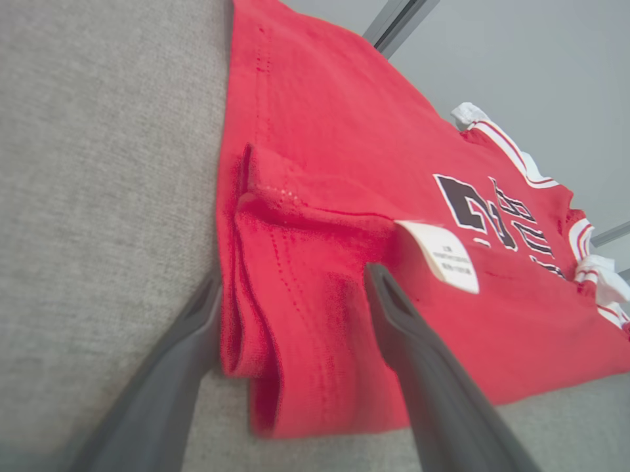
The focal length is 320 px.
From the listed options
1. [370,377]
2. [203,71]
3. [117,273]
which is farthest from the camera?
[203,71]

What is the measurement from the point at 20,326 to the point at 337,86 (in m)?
0.156

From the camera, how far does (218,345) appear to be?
3.18 inches

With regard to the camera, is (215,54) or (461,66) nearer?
(215,54)

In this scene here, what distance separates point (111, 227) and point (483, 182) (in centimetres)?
24.1

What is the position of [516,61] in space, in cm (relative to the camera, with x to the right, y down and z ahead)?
(36.3, -31.6, 58.0)

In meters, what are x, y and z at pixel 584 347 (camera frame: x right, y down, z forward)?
(0.159, 0.066, 0.193)

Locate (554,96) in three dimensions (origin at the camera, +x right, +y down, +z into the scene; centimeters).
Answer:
(47.6, -27.8, 64.0)

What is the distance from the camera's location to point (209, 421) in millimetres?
75

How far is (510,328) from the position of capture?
15.5 centimetres

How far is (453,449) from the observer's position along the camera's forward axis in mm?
57

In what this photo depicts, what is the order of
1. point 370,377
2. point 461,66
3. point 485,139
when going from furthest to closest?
point 461,66
point 485,139
point 370,377

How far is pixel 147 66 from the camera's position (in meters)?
0.110

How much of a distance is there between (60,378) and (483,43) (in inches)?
27.60

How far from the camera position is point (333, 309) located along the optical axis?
4.00 inches

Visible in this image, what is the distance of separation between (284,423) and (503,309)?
0.127m

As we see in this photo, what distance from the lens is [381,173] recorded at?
0.152 meters

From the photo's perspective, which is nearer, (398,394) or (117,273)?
(117,273)

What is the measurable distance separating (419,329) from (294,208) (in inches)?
1.92

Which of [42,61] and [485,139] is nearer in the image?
[42,61]

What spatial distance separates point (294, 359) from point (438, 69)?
653mm

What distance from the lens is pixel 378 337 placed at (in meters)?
0.088

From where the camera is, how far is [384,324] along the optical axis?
0.084 metres
